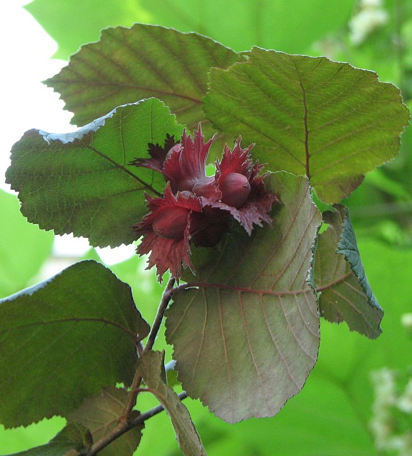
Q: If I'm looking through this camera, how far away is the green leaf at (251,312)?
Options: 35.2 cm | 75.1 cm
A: 35.2 cm
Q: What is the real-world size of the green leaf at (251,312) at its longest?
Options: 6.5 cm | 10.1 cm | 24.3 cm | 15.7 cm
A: 10.1 cm
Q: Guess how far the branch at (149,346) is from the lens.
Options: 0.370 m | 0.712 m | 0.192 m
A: 0.370 m
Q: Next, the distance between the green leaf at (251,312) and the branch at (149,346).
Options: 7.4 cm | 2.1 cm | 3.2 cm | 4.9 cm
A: 4.9 cm
